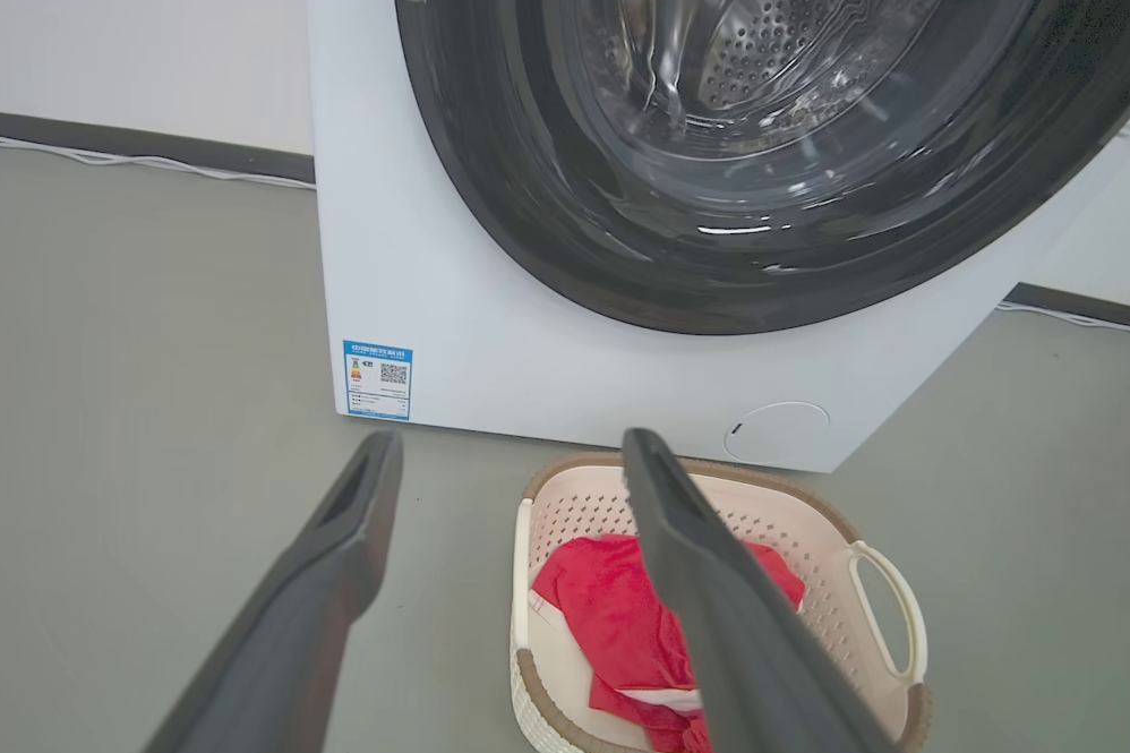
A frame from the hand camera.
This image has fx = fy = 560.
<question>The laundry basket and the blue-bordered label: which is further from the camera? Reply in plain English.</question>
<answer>Comparing how far the laundry basket and the blue-bordered label are from the camera, the farther is the blue-bordered label.</answer>
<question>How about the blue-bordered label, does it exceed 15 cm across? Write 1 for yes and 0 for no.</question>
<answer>0</answer>
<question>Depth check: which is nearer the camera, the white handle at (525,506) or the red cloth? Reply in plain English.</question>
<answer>From the camera's viewpoint, the closer of the white handle at (525,506) and the red cloth is the white handle.</answer>
